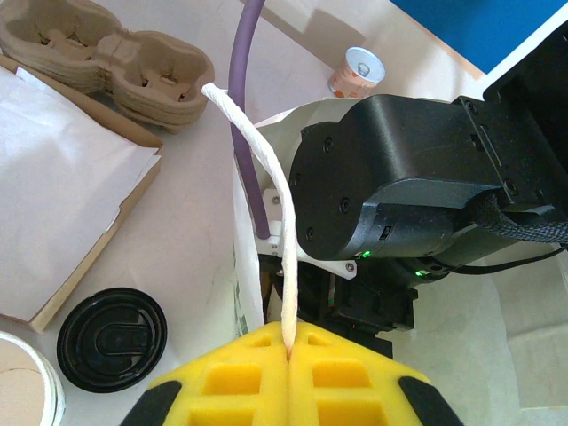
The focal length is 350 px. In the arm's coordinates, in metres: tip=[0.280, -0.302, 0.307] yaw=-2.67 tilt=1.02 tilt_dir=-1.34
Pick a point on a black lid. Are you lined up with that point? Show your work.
Black lid: at (111, 342)
Where the gripper would land if lowered vertically: (180, 393)
Gap right in the picture ≈ -0.069 m
Gap up in the picture ≈ 0.041 m
Picture right, in the arm's axes = (cos(yaw), sin(yaw)) = (cos(-2.67), sin(-2.67)) = (-0.891, -0.454)
Picture up, in the arm's axes = (-sin(yaw), cos(yaw)) = (0.454, -0.891)
Move = gap right × picture right + gap up × picture up = -0.069 × (-0.891, -0.454) + 0.041 × (0.454, -0.891) = (0.080, -0.005) m
Target = tip + move = (0.280, -0.302) + (0.080, -0.005) = (0.360, -0.307) m
Distance to move = √(0.080² + (-0.005)²) = 0.080 m
Lined up (within 0.02 m)? 0.080 ≥ 0.02, so no
